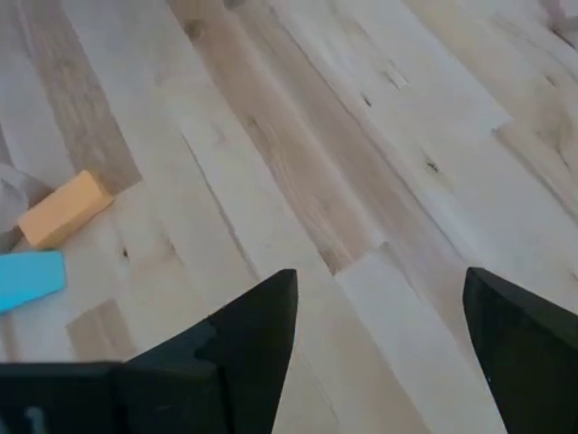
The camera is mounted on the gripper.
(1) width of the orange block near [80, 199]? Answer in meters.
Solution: 0.032 meters or so.
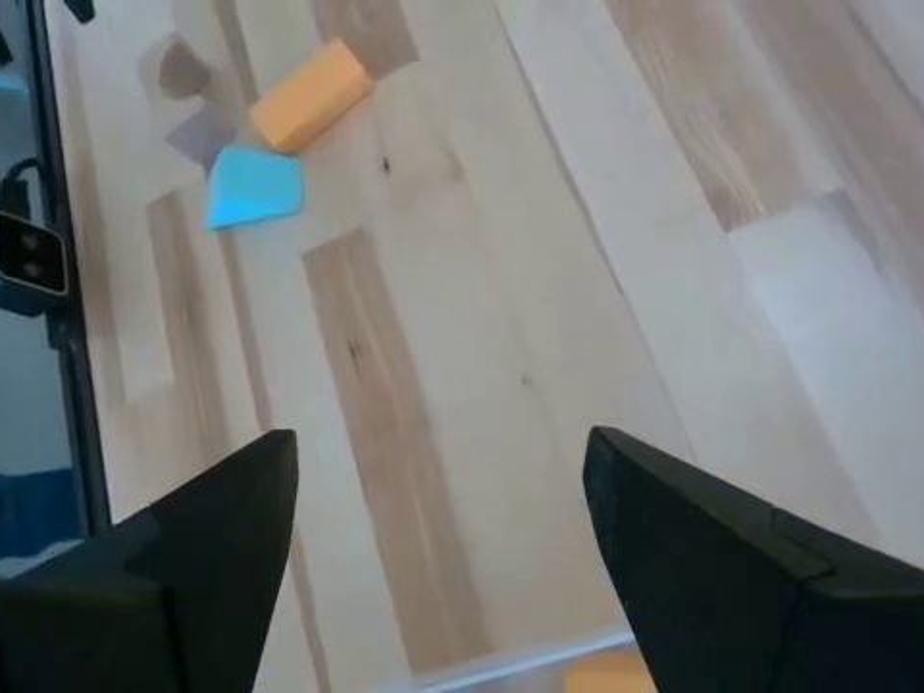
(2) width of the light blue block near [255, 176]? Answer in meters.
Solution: 0.047 meters or so.
